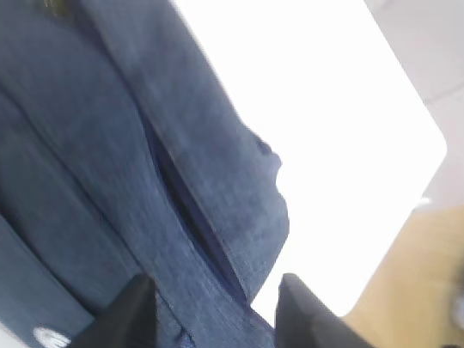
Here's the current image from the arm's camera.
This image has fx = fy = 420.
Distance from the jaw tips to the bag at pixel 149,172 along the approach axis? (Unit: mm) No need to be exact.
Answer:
76 millimeters
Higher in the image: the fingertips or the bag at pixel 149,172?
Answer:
The bag at pixel 149,172
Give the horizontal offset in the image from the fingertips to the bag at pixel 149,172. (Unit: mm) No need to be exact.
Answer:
Left 29 millimeters
